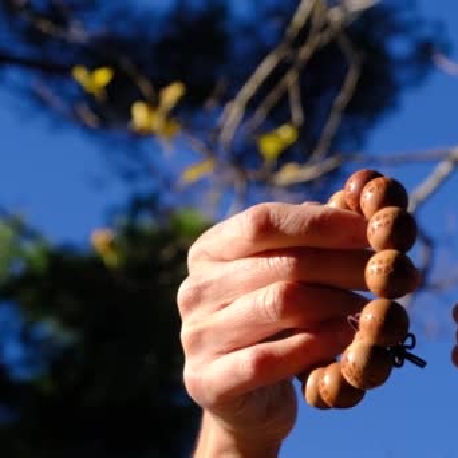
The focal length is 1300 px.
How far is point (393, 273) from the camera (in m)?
0.469
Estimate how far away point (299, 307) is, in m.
0.492
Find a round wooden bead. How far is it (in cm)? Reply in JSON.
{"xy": [391, 275], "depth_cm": 46.9}
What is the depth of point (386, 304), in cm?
46.9
